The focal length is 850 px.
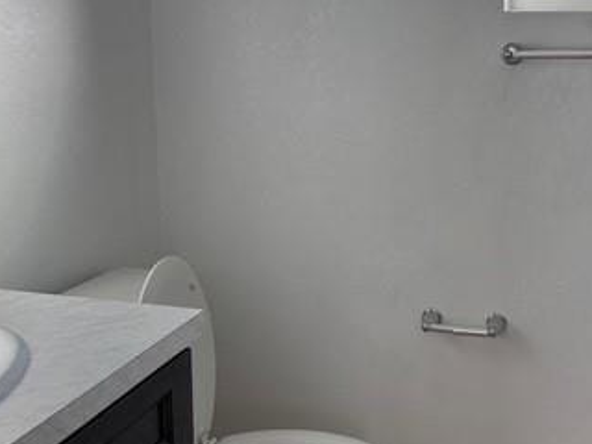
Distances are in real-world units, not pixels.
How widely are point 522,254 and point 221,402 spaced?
0.94 metres

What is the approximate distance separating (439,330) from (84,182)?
0.93 meters

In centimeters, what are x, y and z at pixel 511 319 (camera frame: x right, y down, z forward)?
(54, 24, 209)

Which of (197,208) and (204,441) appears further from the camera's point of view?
(197,208)

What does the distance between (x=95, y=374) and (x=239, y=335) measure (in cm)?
126

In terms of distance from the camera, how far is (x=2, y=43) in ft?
5.82

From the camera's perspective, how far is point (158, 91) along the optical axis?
226 cm

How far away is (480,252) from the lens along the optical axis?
2.08 meters

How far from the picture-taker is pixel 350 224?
2172mm

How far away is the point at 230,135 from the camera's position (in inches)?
87.7

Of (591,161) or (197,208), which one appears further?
(197,208)

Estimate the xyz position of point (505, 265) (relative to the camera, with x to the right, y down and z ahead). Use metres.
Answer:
(0.52, 0.11, 2.06)

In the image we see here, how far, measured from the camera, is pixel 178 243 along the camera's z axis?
2.35m

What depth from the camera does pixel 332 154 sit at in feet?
7.03

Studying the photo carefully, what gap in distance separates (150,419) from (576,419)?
1.27m

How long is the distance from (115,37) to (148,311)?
3.28ft

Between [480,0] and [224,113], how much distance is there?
2.34ft

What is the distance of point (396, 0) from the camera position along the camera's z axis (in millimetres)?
2004

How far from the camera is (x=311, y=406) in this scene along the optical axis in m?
2.32

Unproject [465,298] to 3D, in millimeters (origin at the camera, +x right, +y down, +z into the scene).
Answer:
(428, 194, 2116)
